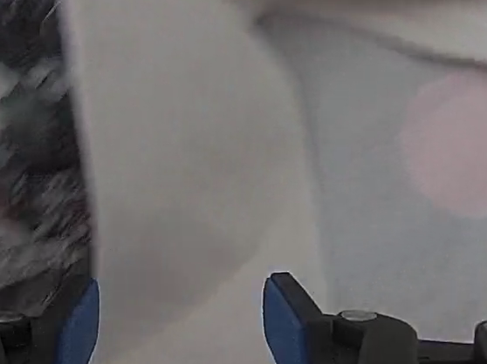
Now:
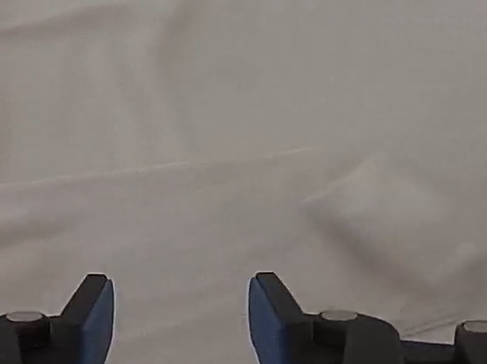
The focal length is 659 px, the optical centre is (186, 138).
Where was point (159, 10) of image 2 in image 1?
out of view
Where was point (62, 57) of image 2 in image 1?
out of view
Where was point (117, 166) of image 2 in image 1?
out of view
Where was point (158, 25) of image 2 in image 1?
out of view
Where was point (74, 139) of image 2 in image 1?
out of view
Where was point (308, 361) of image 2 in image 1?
on the gripper
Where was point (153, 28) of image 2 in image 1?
out of view
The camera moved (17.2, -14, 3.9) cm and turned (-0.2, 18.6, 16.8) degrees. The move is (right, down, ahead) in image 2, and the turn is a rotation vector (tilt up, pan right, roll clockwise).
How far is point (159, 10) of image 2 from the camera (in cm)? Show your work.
In image 1: out of view, so can't triangulate
Depth ≈ 35.6 cm
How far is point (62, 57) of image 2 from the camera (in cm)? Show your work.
In image 1: out of view, so can't triangulate
Depth ≈ 33.8 cm
